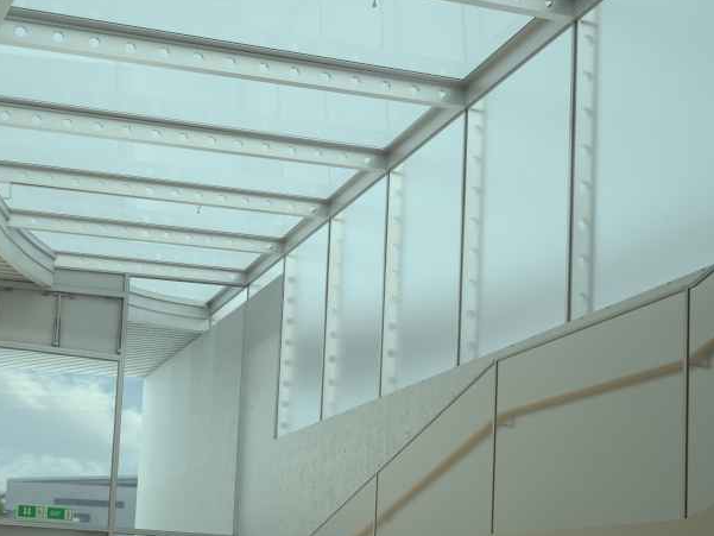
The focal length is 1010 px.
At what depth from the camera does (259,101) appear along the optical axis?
1060 centimetres

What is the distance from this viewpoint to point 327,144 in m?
11.7

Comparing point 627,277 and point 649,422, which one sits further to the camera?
point 627,277

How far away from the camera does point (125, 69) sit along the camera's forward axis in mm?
9829

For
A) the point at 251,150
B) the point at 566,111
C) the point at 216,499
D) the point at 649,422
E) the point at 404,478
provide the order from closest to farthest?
1. the point at 649,422
2. the point at 404,478
3. the point at 566,111
4. the point at 251,150
5. the point at 216,499

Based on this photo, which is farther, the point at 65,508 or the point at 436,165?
the point at 65,508

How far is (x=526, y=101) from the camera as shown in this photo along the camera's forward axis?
30.8 ft

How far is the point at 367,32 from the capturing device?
9.39m

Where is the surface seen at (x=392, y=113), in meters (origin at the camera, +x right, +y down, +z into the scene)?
(0.34, -1.51, 11.00)

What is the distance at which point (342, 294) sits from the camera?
12588 mm

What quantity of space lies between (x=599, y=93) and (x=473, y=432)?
3458 mm

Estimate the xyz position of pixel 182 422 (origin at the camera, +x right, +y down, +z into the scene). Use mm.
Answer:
(-2674, 2322, 15315)

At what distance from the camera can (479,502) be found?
5.77 metres

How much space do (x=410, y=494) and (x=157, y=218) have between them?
26.9 feet

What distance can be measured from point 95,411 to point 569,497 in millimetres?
11034

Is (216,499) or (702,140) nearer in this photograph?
(702,140)

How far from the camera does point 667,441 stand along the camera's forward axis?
14.7 feet

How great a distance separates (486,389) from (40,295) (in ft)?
34.8

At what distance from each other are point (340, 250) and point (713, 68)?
6.26 meters

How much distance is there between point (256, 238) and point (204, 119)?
13.1 ft

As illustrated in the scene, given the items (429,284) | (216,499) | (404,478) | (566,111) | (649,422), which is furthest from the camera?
(216,499)

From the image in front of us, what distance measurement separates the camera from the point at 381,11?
9.08 m

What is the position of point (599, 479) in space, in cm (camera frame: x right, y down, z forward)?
(116, 100, 483)
